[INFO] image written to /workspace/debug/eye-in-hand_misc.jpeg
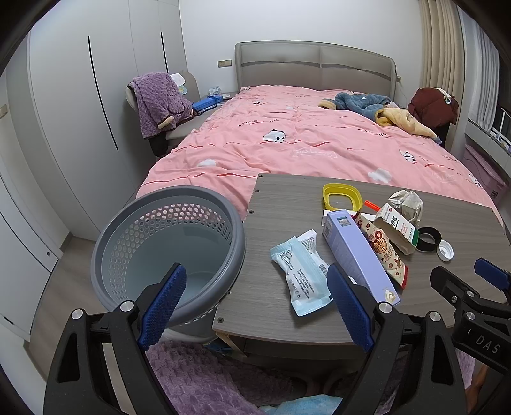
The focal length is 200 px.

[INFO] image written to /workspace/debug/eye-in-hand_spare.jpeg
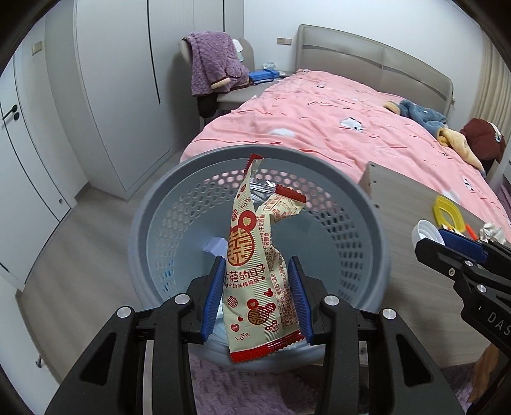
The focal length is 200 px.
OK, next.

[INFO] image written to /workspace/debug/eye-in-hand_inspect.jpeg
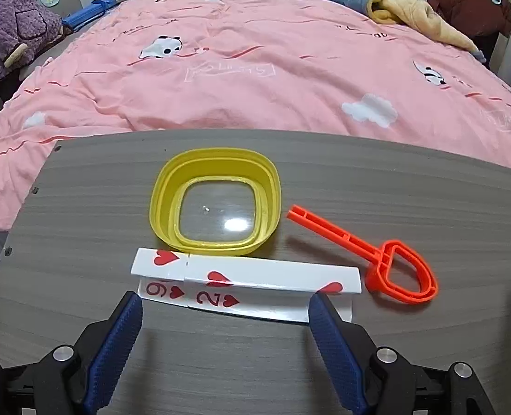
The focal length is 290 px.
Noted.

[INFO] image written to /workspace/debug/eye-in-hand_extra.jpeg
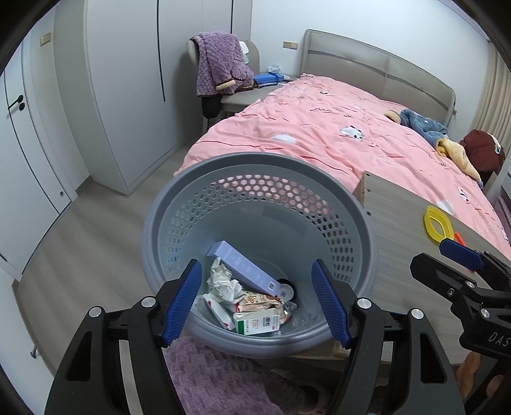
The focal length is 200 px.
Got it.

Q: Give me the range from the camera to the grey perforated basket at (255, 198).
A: 13.3 in
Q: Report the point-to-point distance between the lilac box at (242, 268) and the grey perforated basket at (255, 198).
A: 5.0 in
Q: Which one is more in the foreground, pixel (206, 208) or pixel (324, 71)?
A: pixel (206, 208)
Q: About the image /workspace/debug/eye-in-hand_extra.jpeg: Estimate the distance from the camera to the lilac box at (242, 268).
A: 13.5 in
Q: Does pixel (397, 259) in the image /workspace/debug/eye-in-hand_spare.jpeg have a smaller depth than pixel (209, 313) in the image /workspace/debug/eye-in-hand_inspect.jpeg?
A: no
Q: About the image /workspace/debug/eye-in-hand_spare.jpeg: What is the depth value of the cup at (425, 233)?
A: 4.6 in
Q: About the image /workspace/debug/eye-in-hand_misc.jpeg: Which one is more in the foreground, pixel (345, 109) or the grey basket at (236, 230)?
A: the grey basket at (236, 230)
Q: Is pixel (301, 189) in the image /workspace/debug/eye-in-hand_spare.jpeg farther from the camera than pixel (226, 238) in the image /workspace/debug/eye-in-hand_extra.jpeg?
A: no
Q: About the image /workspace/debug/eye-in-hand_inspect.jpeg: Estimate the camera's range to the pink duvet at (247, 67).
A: 16.6 in
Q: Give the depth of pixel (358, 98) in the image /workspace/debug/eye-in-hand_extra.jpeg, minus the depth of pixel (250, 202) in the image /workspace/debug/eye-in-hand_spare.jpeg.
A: 42.0 in
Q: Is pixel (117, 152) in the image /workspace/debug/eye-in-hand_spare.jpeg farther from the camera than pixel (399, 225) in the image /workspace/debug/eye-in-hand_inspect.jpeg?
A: yes
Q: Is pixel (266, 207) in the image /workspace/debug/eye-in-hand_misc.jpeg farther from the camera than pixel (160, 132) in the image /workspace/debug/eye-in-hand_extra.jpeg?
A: no
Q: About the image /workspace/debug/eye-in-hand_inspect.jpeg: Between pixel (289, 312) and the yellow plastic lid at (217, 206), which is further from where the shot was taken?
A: the yellow plastic lid at (217, 206)
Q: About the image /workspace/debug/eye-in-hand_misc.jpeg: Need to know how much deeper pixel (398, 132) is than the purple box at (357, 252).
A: 23.7 in
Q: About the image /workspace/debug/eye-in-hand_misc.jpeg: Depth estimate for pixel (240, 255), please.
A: 9.9 in
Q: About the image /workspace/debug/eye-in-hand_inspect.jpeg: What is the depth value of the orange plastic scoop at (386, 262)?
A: 5.5 in
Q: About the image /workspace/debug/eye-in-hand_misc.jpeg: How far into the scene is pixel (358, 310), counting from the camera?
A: 2.8 in
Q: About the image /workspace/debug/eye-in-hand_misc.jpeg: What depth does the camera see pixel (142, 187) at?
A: 25.2 in
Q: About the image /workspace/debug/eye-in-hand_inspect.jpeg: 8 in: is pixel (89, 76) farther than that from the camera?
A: yes
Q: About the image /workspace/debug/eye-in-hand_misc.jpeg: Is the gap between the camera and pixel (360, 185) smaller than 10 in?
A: no
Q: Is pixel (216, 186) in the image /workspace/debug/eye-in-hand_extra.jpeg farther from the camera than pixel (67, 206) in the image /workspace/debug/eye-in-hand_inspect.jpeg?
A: yes
